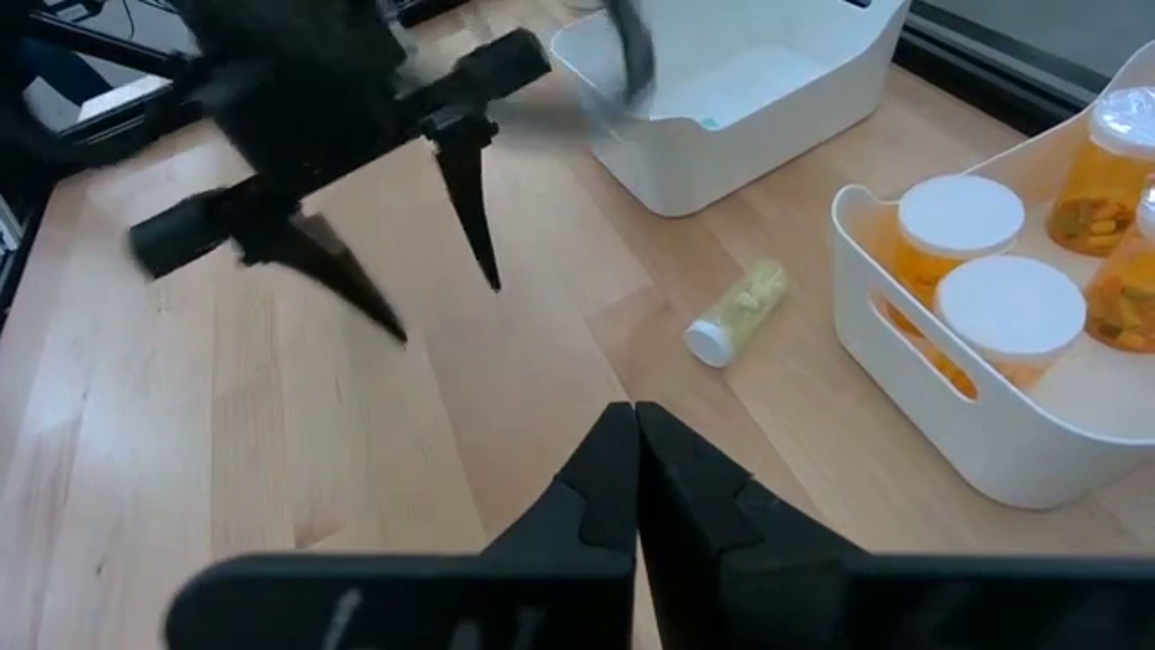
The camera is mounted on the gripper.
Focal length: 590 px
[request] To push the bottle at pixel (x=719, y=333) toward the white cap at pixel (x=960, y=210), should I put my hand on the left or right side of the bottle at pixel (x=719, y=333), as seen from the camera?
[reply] left
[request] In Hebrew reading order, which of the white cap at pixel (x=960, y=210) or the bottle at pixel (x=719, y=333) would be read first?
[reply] the white cap
